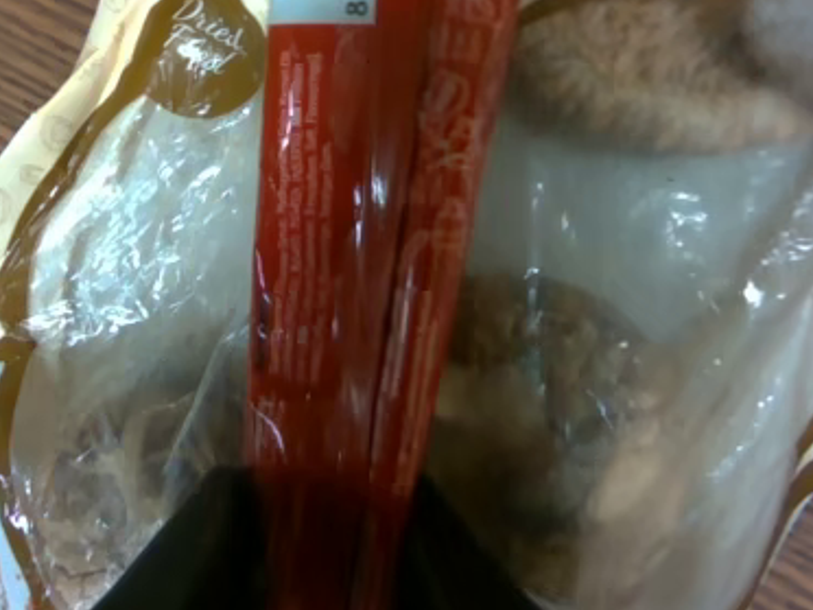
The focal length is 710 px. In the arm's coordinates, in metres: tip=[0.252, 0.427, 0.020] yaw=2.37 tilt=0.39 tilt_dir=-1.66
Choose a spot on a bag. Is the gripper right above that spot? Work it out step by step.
Bag: pixel (750, 256)
Where the gripper would land: (326, 504)
Error right in the image ≈ 0.052 m
Error up in the image ≈ 0.034 m
Image right, in the arm's axes = (cos(yaw), sin(yaw)) = (cos(2.37), sin(2.37)) = (-0.717, 0.697)
Image up, in the arm's axes = (-sin(yaw), cos(yaw)) = (-0.697, -0.717)
Move = error right × image right + error up × image up = 0.052 × (-0.717, 0.697) + 0.034 × (-0.697, -0.717) = (-0.061, 0.012) m
Target = tip + move = (0.252, 0.427) + (-0.061, 0.012) = (0.191, 0.439) m
Length of the move = √((-0.061)² + 0.012²) = 0.062 m
Lined up (within 0.02 m)? 0.062 ≥ 0.02, so no
